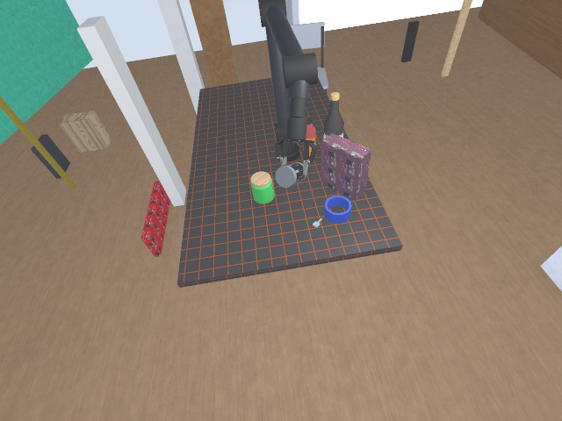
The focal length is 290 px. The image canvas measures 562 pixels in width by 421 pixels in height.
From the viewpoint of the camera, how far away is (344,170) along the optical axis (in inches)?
40.92

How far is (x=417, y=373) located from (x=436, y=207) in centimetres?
118.5

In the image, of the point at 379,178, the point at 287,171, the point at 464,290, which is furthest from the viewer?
the point at 379,178

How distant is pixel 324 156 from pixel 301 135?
246mm

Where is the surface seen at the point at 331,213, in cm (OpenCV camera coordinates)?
(17.3, 1.0, 100.7)

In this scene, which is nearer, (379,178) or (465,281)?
(465,281)

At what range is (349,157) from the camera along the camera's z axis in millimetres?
985

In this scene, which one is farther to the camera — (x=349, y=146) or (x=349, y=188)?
(x=349, y=188)

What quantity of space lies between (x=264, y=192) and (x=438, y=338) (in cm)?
128.1

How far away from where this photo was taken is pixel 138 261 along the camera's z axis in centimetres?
211.6

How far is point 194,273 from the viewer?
959mm

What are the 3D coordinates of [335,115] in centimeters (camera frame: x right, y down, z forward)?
(19.8, -34.9, 108.0)

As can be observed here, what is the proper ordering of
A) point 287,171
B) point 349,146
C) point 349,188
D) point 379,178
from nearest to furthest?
point 287,171 → point 349,146 → point 349,188 → point 379,178

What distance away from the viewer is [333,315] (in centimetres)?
172.2

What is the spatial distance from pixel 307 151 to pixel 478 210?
1.84m

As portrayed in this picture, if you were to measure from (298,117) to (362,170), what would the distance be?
31.3cm

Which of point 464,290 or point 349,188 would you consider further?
point 464,290

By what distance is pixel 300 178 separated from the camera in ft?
2.90

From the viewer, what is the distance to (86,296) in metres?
1.97

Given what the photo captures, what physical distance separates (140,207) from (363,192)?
203.8 cm

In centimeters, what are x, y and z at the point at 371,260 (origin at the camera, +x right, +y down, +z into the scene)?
(59.7, 33.2, 193.5)

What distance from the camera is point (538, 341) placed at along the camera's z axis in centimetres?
152.6

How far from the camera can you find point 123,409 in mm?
1508
